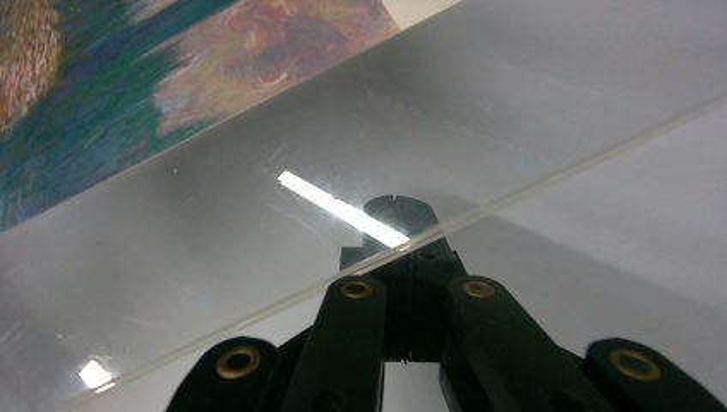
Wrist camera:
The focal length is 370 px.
Is the separation between the spot at pixel [102, 95] and the camera under 14 cm? (Y/N)
N
What is the distance between the camera and the spot at pixel [146, 248] in cm?
16.9 cm
Compute the depth difference, the spot at pixel [131, 31] minus the spot at pixel [568, 309]. Report lengths in cm.
11.5 cm
camera distance: the spot at pixel [24, 287] less than the spot at pixel [474, 392]? (Y/N)
N
distance the spot at pixel [474, 392] and the spot at pixel [102, 95]
Report lengths in cm.
24.4 cm
